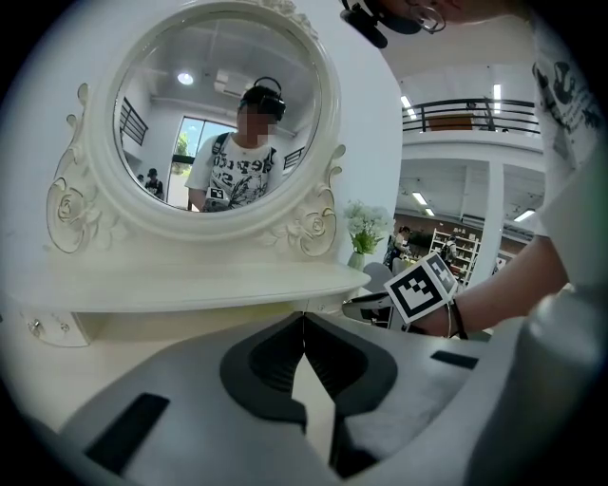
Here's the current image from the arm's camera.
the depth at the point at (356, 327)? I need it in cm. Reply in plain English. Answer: The z-distance from the camera to the point at (356, 327) is 7.9 cm.
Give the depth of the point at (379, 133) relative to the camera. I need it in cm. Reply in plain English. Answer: The point at (379, 133) has a depth from the camera of 49.9 cm.
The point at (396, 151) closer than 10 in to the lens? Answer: No.
